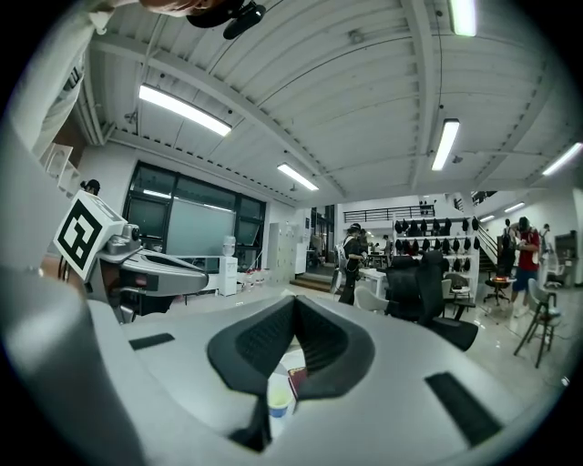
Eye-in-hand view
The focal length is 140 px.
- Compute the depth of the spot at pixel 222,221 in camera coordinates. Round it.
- The z-distance from the camera to the spot at pixel 222,221 is 335 cm.
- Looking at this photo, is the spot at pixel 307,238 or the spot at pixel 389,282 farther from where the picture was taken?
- From the camera's viewpoint, the farther of the spot at pixel 307,238 and the spot at pixel 389,282 is the spot at pixel 307,238.
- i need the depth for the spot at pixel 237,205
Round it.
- The z-distance from the camera to the spot at pixel 237,205 is 367 cm.
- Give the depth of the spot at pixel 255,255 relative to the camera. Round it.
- In this image, the depth of the spot at pixel 255,255 is roughly 430 cm.
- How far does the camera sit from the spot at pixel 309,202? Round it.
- The range from the camera to the spot at pixel 309,202 is 476 cm.
